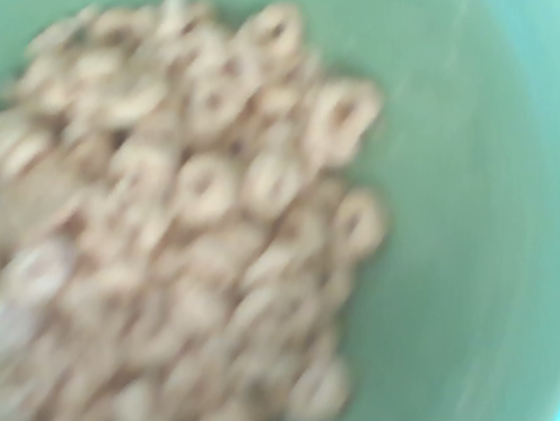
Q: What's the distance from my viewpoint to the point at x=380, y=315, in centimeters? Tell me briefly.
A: From where the picture was taken, the point at x=380, y=315 is about 26.9 cm away.
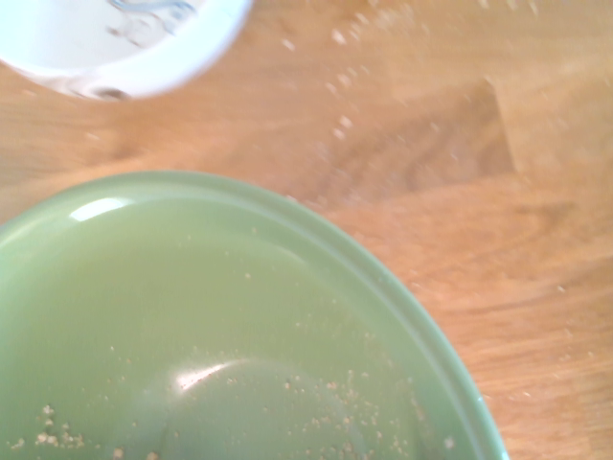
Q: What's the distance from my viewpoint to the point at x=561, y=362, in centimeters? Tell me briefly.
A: From where the picture was taken, the point at x=561, y=362 is about 26.7 cm away.
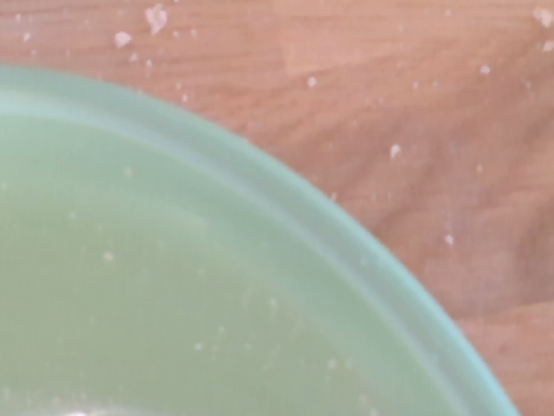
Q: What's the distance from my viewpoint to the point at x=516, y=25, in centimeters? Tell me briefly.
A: From where the picture was taken, the point at x=516, y=25 is about 19.8 cm away.
